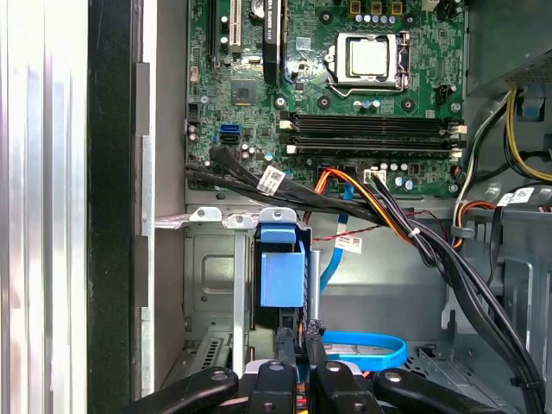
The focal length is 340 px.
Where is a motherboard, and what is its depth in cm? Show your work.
Pixel: (307, 86)
Endpoints: (187, 98), (461, 98)
Apparent size = 461 - 187 = 274 px
True size: about 24.3 cm
Distance from the camera = focal length * true size / apparent size = 340 * 24.3 / 274 = 30.2 cm
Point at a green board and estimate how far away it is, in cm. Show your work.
Pixel: (437, 40)
Endpoints: (189, 93), (461, 93)
Apparent size = 461 - 189 = 272 px
True size: about 24.2 cm
Distance from the camera = focal length * true size / apparent size = 340 * 24.2 / 272 = 30.2 cm
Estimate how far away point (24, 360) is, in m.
0.323
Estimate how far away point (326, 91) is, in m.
0.300
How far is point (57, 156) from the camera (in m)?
0.316
